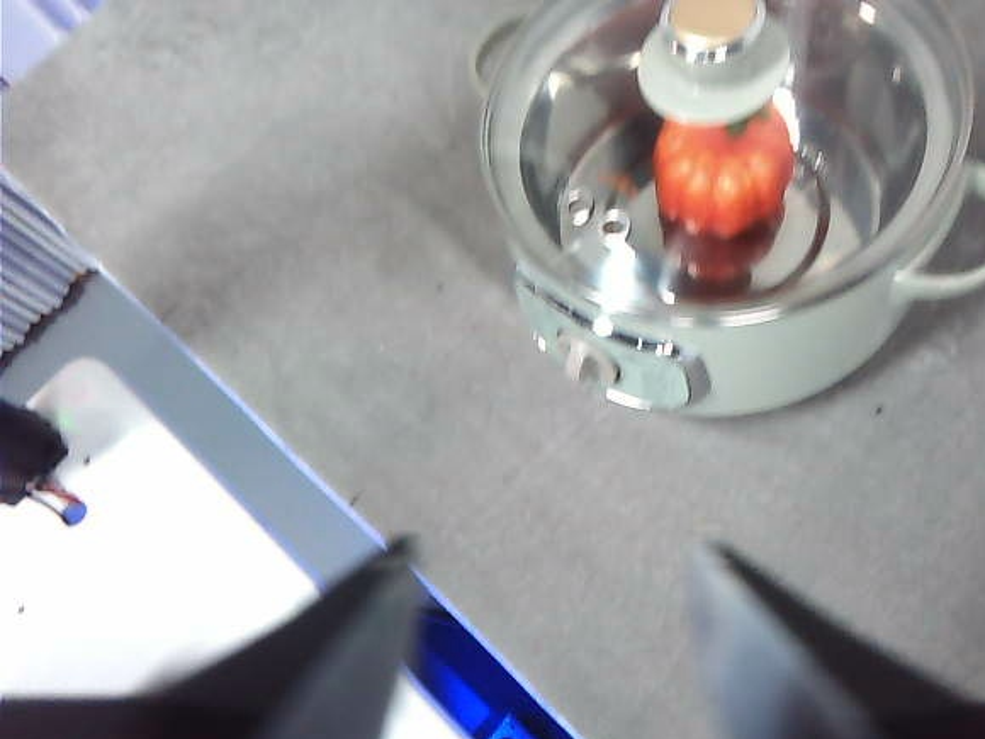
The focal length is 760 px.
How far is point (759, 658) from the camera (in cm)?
10.2
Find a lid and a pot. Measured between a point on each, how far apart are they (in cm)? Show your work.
Lid: at (632, 233), depth ~ 50.9 cm
Pot: at (873, 97), depth ~ 43.1 cm
Difference across the image ~ 14.0 cm
Depth difference = 50.9 - 43.1 = 7.8 cm
Distance = sqrt(difference across the image**2 + depth difference**2) = sqrt(14.0**2 + 7.8**2) = 16.0 cm
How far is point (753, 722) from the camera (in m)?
0.10
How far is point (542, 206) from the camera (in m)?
0.43
